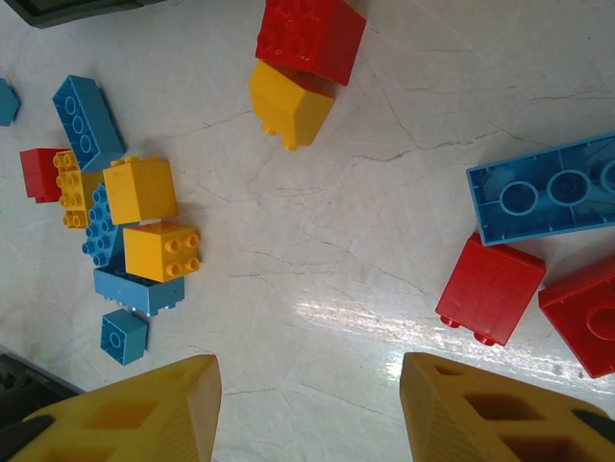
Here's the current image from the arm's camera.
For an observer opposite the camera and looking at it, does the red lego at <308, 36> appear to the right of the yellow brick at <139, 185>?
no
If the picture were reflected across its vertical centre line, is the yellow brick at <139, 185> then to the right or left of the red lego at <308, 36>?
right
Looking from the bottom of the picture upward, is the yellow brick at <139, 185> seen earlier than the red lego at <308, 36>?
yes
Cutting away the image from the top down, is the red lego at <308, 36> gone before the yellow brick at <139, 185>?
yes
